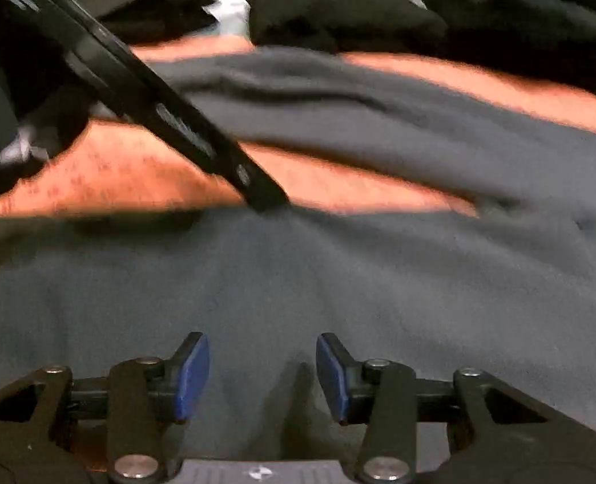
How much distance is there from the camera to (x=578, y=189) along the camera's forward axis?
0.301 m

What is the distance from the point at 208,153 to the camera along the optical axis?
194 millimetres

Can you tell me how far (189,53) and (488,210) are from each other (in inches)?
14.38

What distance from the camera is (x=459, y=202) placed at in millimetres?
296

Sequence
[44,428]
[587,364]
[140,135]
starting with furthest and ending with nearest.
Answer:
1. [140,135]
2. [587,364]
3. [44,428]

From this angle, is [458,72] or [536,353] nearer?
[536,353]

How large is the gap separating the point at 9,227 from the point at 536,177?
399mm

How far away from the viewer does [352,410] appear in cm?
9.3

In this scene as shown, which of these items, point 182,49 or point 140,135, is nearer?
point 140,135

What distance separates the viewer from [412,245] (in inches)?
9.75

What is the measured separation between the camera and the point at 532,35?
1.362ft

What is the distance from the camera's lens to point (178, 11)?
43.7 cm

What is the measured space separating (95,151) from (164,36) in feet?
0.740

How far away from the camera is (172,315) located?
21.4cm

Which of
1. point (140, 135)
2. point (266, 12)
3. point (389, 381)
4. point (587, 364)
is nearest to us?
point (389, 381)

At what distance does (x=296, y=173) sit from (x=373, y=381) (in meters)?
0.226

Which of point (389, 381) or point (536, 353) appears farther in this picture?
point (536, 353)

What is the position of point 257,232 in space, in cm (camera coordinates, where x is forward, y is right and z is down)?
(25.2, -2.4, -0.6)

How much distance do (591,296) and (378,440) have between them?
9.28 inches

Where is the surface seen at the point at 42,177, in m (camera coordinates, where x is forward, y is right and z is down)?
(0.291, -0.199, -0.052)

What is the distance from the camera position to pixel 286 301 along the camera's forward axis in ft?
0.733

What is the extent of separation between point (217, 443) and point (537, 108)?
47.8 cm

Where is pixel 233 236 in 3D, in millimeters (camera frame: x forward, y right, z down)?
(249, -38, -3)
